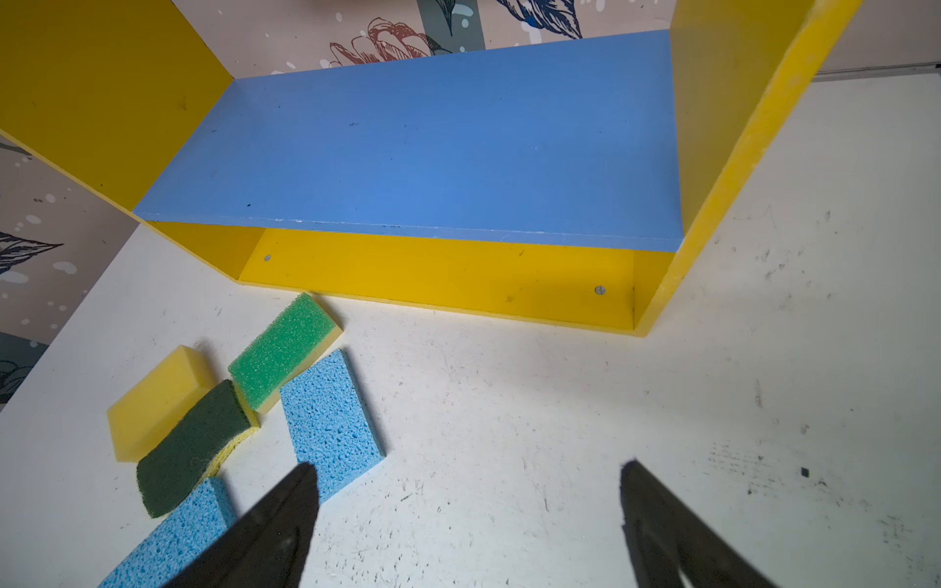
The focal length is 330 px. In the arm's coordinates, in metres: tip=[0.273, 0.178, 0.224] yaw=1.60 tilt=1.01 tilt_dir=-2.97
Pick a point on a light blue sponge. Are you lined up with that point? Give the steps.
Light blue sponge: pixel (334, 442)
Going straight down, the gripper lands at: (521, 489)
Offset right in the image ≈ -0.172 m
Offset up in the image ≈ 0.038 m
Image right, in the arm's axes = (cos(yaw), sin(yaw)) = (cos(1.60), sin(1.60)) = (-0.029, 1.000)
Image up, in the arm's axes = (-sin(yaw), cos(yaw)) = (-1.000, -0.029)
Move = offset right × image right + offset up × image up = -0.172 × (-0.029, 1.000) + 0.038 × (-1.000, -0.029) = (-0.033, -0.173) m
Goal = tip + move = (0.273, 0.178) + (-0.033, -0.173) = (0.240, 0.005) m
Distance to move = √((-0.033)² + (-0.173)²) = 0.176 m
Lined up (within 0.02 m)? 0.176 ≥ 0.02, so no
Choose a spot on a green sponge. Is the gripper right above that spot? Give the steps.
Green sponge: pixel (295, 339)
Going straight down, the gripper lands at: (521, 489)
Offset right in the image ≈ -0.237 m
Offset up in the image ≈ 0.138 m
Image right, in the arm's axes = (cos(yaw), sin(yaw)) = (cos(1.60), sin(1.60)) = (-0.029, 1.000)
Image up, in the arm's axes = (-sin(yaw), cos(yaw)) = (-1.000, -0.029)
Move = offset right × image right + offset up × image up = -0.237 × (-0.029, 1.000) + 0.138 × (-1.000, -0.029) = (-0.131, -0.241) m
Goal = tip + move = (0.273, 0.178) + (-0.131, -0.241) = (0.142, -0.063) m
Distance to move = √((-0.131)² + (-0.241)²) = 0.274 m
Lined up (within 0.02 m)? 0.274 ≥ 0.02, so no
